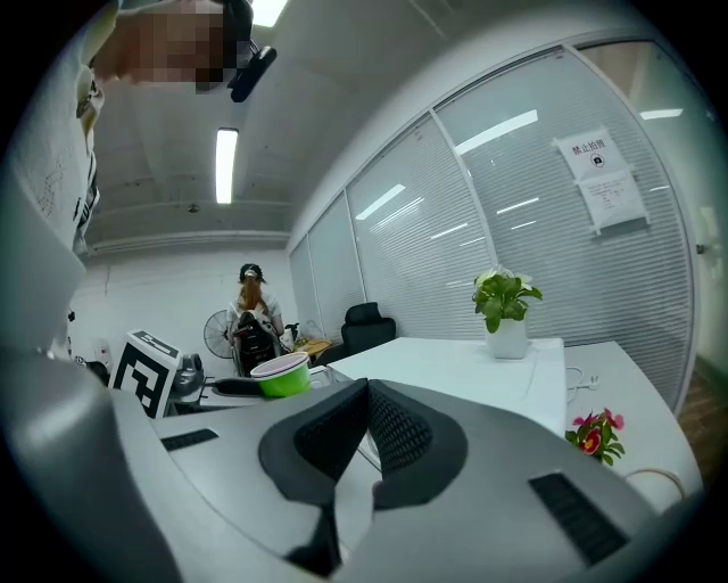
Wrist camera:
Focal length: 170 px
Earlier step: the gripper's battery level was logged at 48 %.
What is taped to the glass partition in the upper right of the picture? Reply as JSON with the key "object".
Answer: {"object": "paper sign"}
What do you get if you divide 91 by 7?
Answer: Dividing 91 by 7 gives 13.
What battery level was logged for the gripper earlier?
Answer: The gripper's battery level was logged at 48 %.
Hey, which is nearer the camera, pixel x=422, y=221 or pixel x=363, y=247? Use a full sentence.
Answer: Between pixel x=422, y=221 and pixel x=363, y=247, the lens is nearest to pixel x=422, y=221.
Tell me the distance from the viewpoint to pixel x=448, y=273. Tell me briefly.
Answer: In camera coordinates, pixel x=448, y=273 has a depth of 102.2 centimetres.
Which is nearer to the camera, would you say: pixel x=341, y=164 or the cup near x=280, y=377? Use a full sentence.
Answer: Comparing pixel x=341, y=164 with the cup near x=280, y=377, the nearer to the camera is the cup near x=280, y=377.
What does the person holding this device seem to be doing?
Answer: They seem to be using a hand-held gripper around a white table in an office, though the exact task isn't clear.
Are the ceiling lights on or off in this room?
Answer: The ceiling lights are on.
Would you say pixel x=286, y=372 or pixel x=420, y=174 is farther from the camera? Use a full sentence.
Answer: When pixel x=286, y=372 and pixel x=420, y=174 are compared by camera distance, the farther is pixel x=420, y=174.
